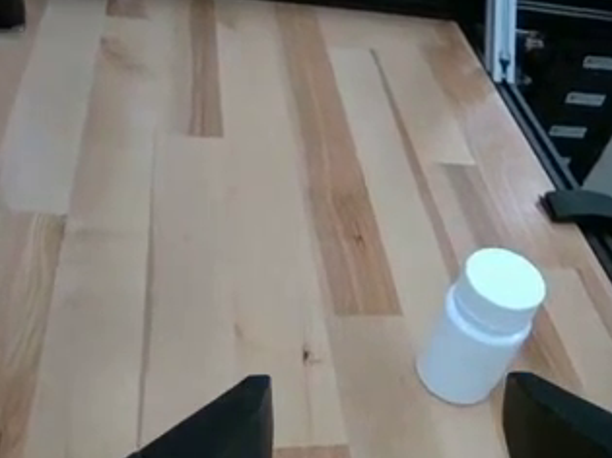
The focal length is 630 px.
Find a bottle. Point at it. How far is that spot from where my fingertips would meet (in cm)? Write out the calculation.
Where the fingertips would meet: pixel (397, 403), depth ≈ 11.0 cm
Bottle: pixel (496, 295), depth ≈ 25.8 cm
Forward = object depth - fingertip depth = 25.8 - 11.0 = 14.8 cm
Right of the fingertips ≈ 5.4 cm
Down from the fingertips ≈ -1.8 cm
Straight-line distance = √(forward² + right² + down²) = √(14.8² + 5.4² + (-1.8)²) = 15.9 cm
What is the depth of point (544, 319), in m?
0.355
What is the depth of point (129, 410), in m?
0.271
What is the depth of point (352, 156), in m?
0.428
